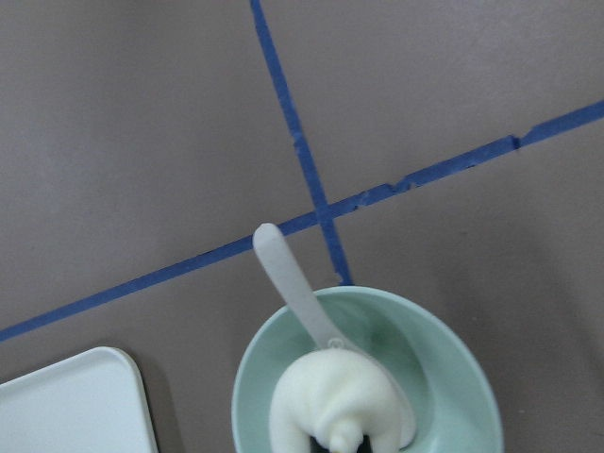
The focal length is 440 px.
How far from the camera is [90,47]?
404 millimetres

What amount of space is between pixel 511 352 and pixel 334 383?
0.115 meters

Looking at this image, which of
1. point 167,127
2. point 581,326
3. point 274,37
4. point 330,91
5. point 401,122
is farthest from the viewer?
point 167,127

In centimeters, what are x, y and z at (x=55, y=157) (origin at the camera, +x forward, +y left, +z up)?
(40.0, 22.7, 6.2)

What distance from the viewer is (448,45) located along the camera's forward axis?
0.934 ft

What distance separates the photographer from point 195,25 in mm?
363

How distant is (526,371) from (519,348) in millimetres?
13

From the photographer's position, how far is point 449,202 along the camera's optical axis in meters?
0.271

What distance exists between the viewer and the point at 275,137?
1.057 ft

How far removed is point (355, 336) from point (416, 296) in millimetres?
45

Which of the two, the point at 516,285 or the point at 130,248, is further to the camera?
the point at 130,248

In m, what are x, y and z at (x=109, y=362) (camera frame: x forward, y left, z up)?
(0.346, 0.154, -0.109)

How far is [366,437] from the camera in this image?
0.195 meters

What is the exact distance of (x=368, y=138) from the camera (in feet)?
0.970

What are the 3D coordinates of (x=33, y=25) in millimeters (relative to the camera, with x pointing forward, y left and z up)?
(437, 271, 201)

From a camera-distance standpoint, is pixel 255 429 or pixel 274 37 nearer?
pixel 255 429

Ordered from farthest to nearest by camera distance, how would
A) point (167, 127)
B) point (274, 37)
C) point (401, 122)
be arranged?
point (167, 127) → point (274, 37) → point (401, 122)

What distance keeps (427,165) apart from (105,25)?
1.060 ft

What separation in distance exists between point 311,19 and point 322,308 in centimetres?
21.4

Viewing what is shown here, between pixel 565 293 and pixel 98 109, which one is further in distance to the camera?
pixel 98 109

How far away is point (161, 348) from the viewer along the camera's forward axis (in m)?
0.331

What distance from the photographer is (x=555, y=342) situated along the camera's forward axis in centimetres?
24.2

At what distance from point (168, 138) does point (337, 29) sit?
15.8cm
